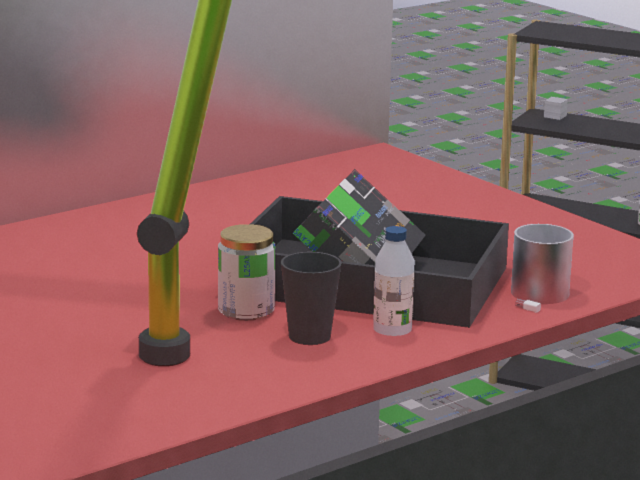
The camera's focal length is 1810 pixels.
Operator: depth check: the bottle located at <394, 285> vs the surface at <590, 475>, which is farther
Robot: the bottle located at <394, 285>
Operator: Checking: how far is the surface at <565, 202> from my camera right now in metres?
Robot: about 4.51 m
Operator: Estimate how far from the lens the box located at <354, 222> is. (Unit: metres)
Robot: about 2.73 m
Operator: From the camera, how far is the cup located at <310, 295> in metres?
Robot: about 2.53 m
